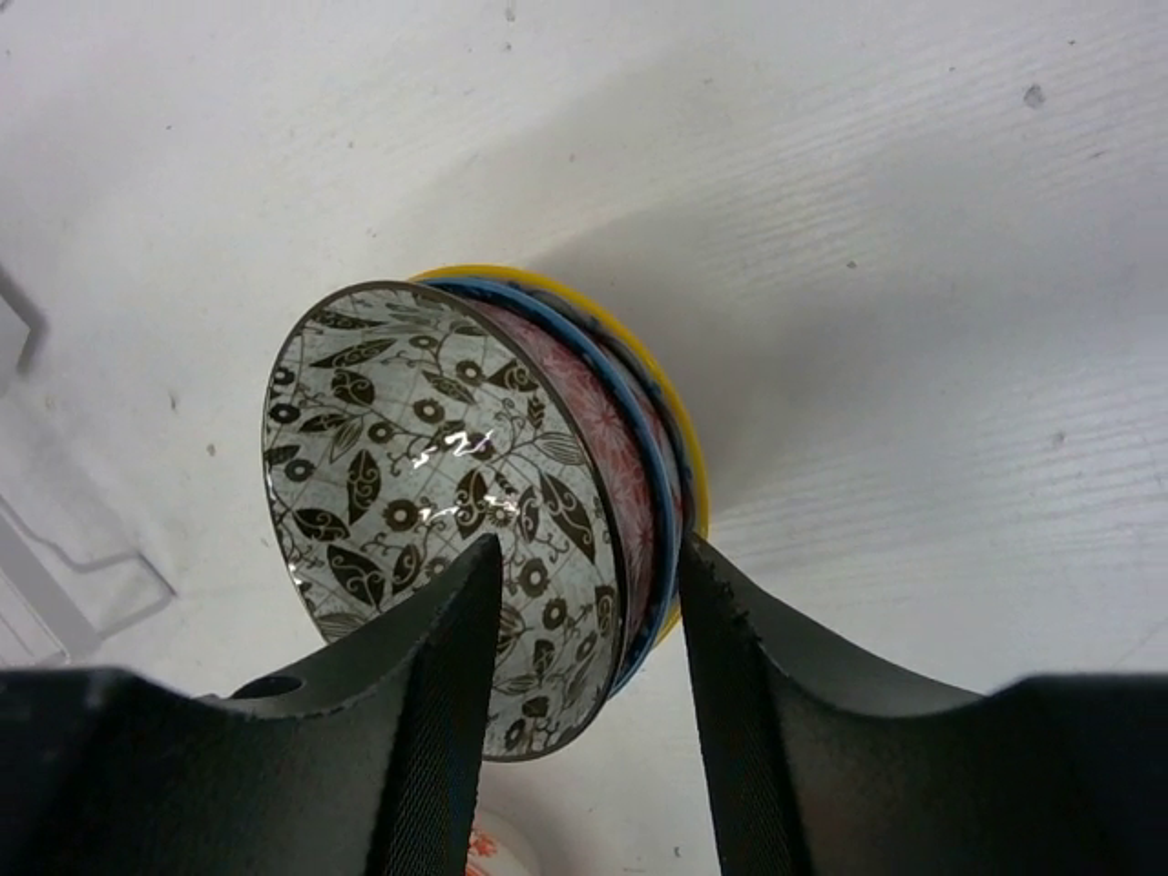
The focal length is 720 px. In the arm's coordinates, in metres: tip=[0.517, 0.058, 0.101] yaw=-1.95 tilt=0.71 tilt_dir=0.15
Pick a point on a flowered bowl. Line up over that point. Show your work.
Flowered bowl: pixel (407, 420)
Where the gripper would land: (699, 442)
Gap right in the picture ~ -0.068 m
Gap up in the picture ~ 0.012 m
Picture right, in the arm's axes = (cos(yaw), sin(yaw)) = (cos(-1.95), sin(-1.95)) = (-0.370, -0.929)
Picture up, in the arm's axes = (-sin(yaw), cos(yaw)) = (0.929, -0.370)
Move = gap right * picture right + gap up * picture up = -0.068 * (-0.370, -0.929) + 0.012 * (0.929, -0.370) = (0.036, 0.059) m
Goal = tip + move = (0.517, 0.058) + (0.036, 0.059) = (0.553, 0.117) m
Distance to move = sqrt(0.036**2 + 0.059**2) = 0.069 m
Lined up to begin with (within 0.02 m)? 0.069 >= 0.02, so no
